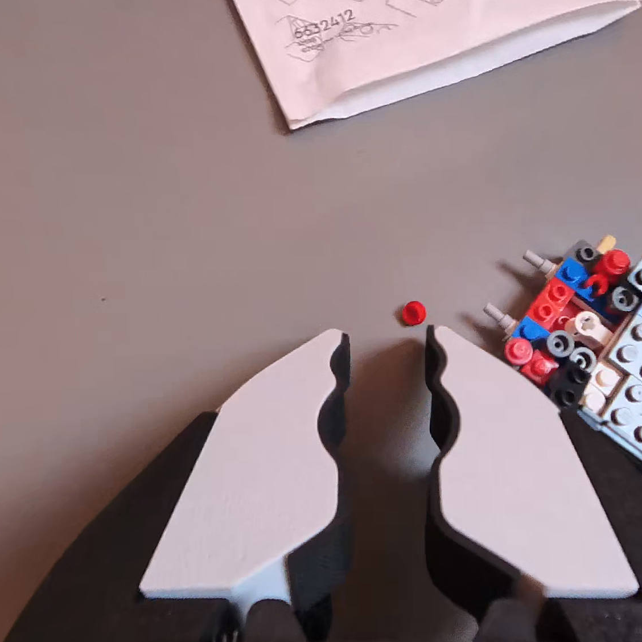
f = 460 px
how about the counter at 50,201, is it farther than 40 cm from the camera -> no
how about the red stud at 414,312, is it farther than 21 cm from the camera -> no
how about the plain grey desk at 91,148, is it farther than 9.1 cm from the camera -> yes
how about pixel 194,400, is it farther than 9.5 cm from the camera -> yes
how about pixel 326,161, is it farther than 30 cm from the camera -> no
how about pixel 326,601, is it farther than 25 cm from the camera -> no
